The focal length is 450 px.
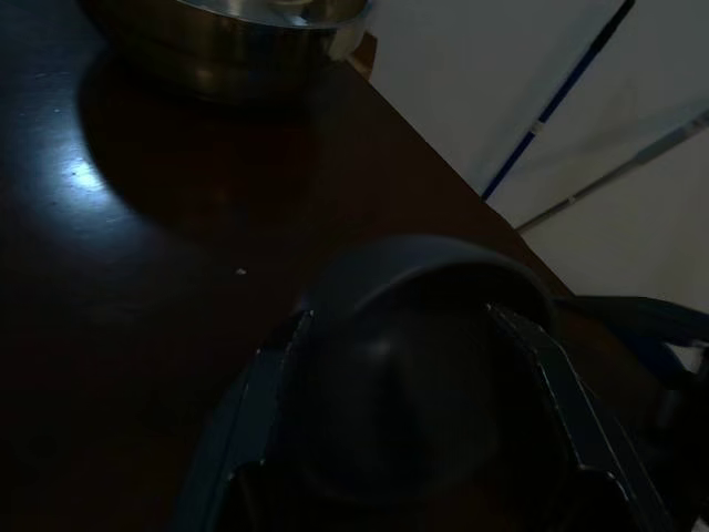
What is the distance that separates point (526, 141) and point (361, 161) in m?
0.84

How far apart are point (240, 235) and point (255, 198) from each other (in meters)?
0.03

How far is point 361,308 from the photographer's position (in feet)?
0.38

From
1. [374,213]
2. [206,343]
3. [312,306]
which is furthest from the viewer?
[374,213]

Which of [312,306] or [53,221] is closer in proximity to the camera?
[312,306]

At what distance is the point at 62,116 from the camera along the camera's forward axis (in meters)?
0.22

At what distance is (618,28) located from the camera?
82.0 centimetres

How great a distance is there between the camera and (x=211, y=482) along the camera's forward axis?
0.07m

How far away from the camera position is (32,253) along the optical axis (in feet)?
0.56

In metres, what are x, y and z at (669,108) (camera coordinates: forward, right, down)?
(0.811, 0.565, -0.284)

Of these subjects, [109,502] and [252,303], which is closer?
[109,502]

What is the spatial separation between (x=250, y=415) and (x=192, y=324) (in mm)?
113

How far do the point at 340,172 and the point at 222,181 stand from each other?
0.07 meters

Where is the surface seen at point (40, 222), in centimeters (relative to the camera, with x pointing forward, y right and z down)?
(18.0, -12.7, -1.7)

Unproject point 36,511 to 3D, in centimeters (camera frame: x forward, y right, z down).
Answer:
(12.6, -9.0, 6.9)

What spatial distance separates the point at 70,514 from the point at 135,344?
5.6cm

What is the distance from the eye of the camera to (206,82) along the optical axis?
23.1 cm

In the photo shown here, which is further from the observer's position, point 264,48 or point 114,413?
point 264,48

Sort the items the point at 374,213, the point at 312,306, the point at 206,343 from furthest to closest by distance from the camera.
the point at 374,213 → the point at 206,343 → the point at 312,306

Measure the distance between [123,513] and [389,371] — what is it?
9.2 cm

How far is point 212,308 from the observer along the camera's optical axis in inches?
7.26

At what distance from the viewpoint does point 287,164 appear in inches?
10.23

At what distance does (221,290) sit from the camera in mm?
191
